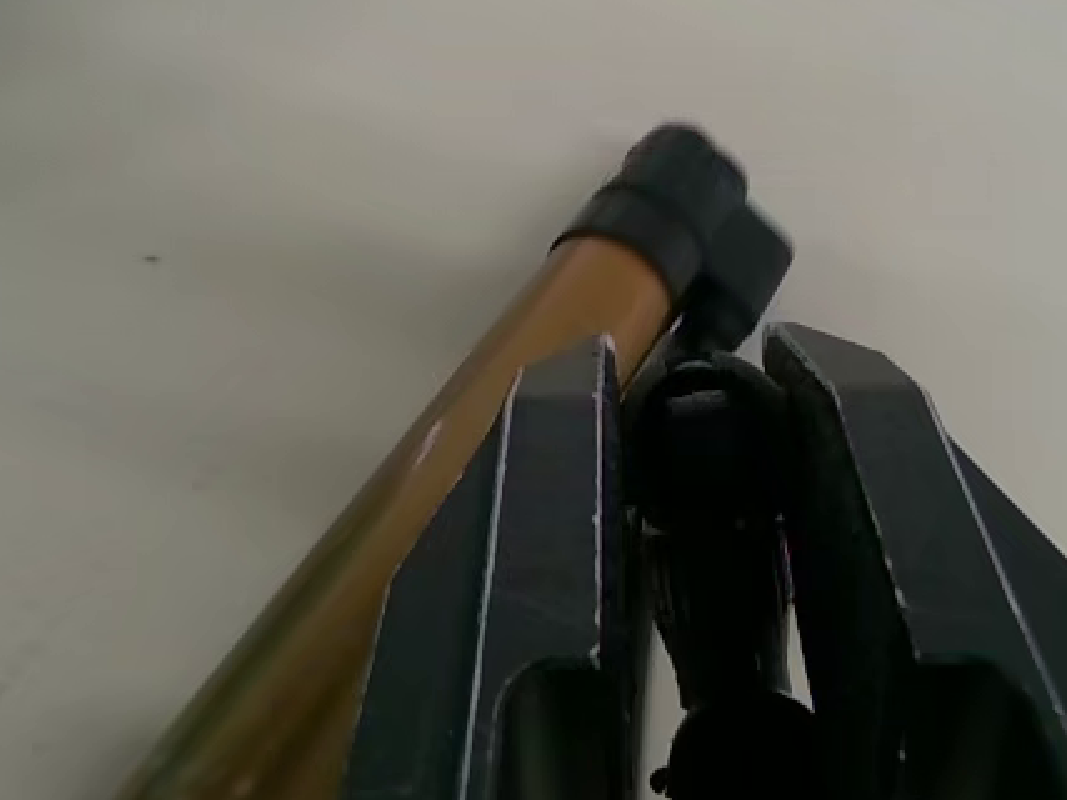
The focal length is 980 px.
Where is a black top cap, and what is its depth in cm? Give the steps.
Location: (673, 196)
Edge pixels: (613, 178), (708, 241)
Size in pixels = √((708 - 613)² + (241 - 178)²) = 114 px
Actual size ≈ 2.0 cm
Distance from the camera = focal length · actual size / size in pixels = 980 · 2.0 / 114 = 17.2 cm
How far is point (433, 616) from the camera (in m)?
0.06
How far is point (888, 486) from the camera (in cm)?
6.7
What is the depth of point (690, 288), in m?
0.16
